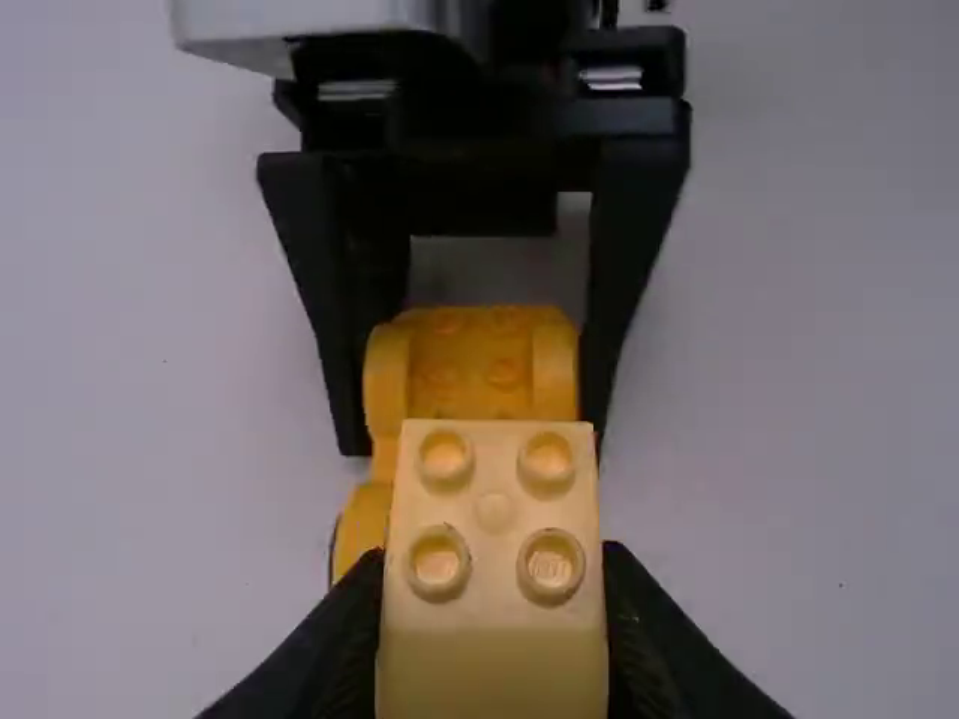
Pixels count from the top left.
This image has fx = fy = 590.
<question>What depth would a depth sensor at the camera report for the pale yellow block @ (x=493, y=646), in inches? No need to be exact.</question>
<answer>3</answer>
